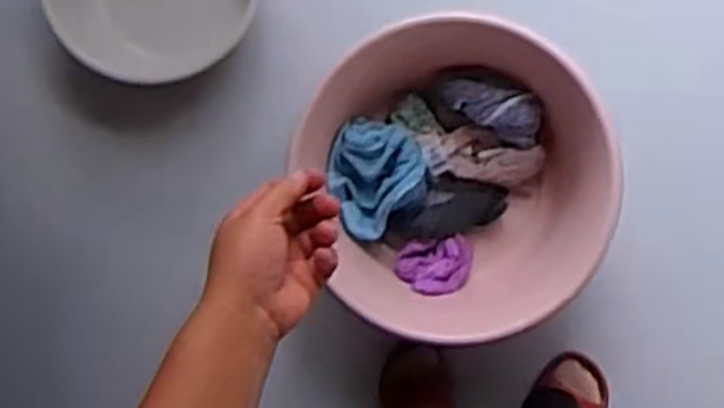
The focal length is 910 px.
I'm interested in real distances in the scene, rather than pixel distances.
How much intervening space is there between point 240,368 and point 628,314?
1.090m

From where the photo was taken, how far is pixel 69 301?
1737 mm

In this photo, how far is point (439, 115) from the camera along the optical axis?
4.447ft

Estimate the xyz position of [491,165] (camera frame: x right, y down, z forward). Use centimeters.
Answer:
(18.9, -5.6, 132.7)

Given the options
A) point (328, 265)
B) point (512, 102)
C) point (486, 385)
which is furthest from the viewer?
point (486, 385)

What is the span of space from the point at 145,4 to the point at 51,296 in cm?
68.4

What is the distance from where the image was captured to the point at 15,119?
1585 mm

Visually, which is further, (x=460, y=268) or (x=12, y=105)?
(x=12, y=105)

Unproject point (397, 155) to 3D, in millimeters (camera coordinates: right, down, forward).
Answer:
(50, -69, 1299)

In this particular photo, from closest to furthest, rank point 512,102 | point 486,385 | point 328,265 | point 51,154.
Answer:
point 328,265
point 512,102
point 486,385
point 51,154

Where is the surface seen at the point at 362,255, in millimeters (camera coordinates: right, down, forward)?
(1, 75, 1335)

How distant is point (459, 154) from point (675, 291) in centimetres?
45.0

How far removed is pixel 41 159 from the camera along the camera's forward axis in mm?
1624

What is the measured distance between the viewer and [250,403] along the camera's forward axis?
0.551 m

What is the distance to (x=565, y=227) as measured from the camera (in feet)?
4.388

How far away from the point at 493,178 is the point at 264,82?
0.383 metres

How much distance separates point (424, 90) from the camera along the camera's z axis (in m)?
1.371

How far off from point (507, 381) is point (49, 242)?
879 millimetres

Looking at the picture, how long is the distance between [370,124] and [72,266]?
29.86 inches

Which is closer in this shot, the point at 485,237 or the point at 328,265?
the point at 328,265

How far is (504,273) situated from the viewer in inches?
52.94

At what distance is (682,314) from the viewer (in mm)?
1474
